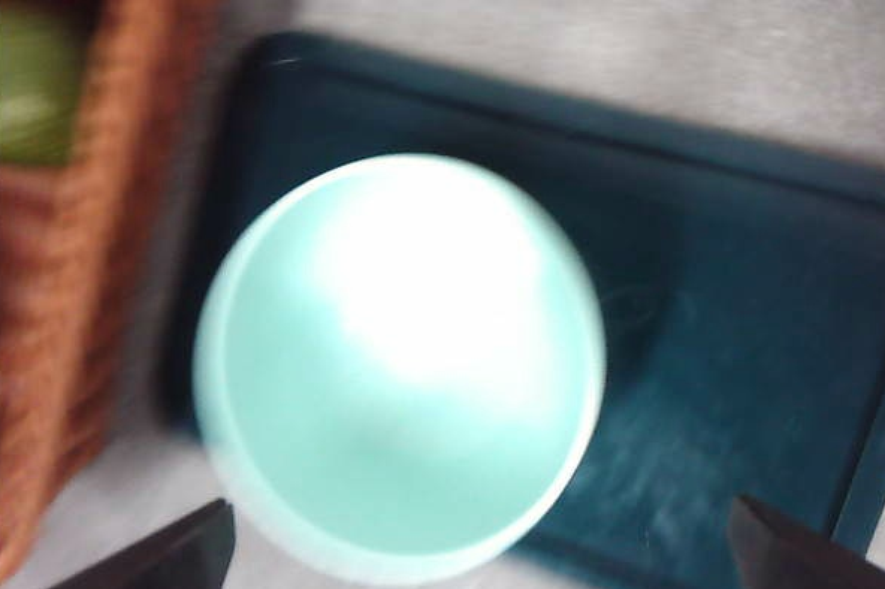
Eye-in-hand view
Query: From the camera's view, which side of the gripper, right or left, is opposite the side the green fruit near (39, 41) is on?
Result: right
Query: From the camera's view, which way, left or right, would the gripper need to slide to meet the green fruit near (39, 41)?
Result: left
